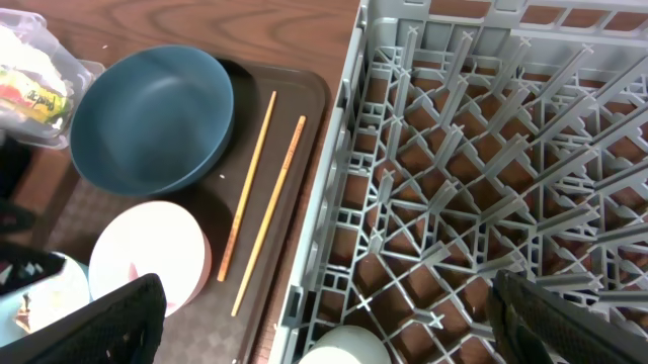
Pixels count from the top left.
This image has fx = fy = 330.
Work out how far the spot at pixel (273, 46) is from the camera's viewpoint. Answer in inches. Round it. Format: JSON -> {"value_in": 18}
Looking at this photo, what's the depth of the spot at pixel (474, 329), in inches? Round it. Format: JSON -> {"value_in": 12}
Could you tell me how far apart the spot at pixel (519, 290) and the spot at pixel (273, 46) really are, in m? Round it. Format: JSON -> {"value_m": 0.45}
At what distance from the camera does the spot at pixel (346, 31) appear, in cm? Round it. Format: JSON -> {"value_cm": 45}
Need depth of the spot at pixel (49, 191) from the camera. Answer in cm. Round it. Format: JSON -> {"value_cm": 42}
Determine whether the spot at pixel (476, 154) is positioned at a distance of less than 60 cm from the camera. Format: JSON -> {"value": true}
